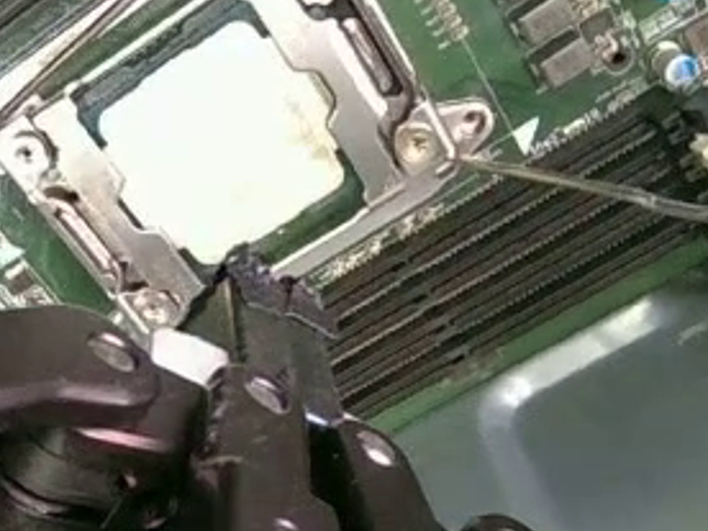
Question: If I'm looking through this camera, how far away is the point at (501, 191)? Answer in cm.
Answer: 23.8 cm

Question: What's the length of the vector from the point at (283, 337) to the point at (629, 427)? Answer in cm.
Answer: 11.7 cm

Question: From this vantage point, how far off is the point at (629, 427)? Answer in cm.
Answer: 23.6 cm

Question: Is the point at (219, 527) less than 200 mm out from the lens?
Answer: yes

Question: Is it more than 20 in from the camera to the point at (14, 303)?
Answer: no

